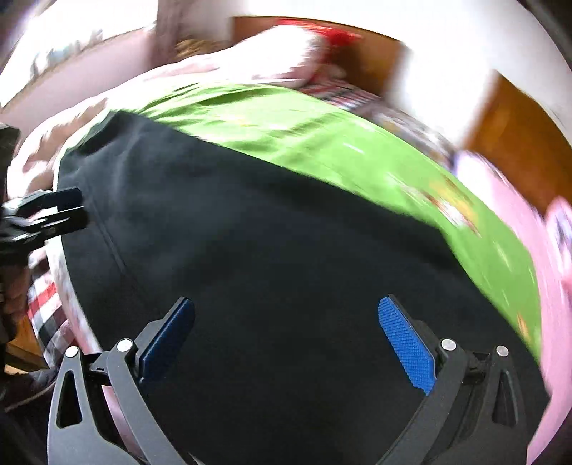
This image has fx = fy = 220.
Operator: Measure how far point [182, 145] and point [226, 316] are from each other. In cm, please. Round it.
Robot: about 19cm
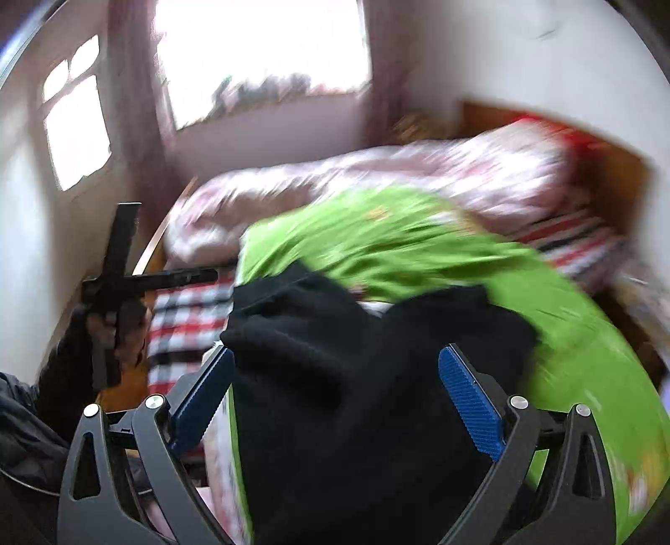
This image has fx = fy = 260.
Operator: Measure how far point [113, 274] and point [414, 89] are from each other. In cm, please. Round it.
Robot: about 244cm
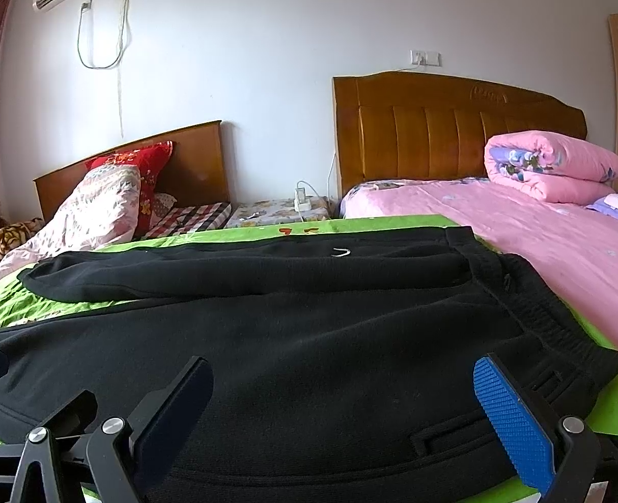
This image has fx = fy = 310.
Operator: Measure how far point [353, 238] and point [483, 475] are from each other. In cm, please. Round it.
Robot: about 39cm
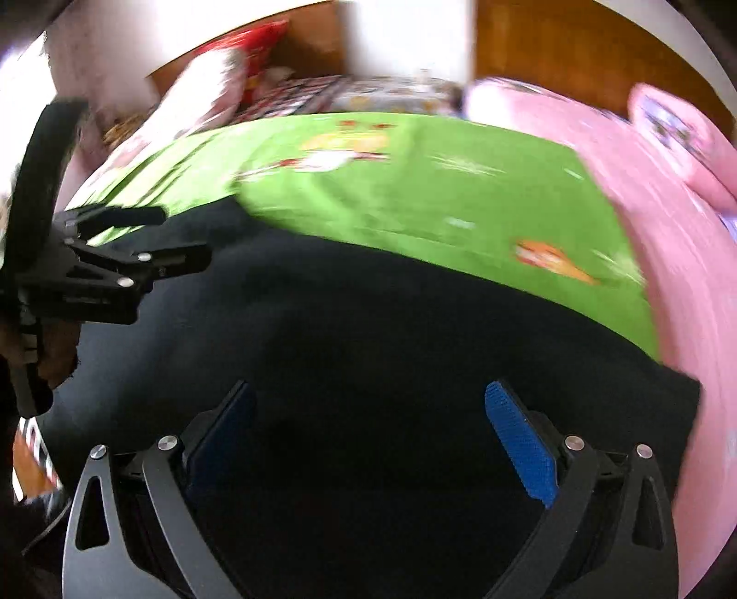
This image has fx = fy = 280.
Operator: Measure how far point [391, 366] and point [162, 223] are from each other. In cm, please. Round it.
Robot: about 23cm
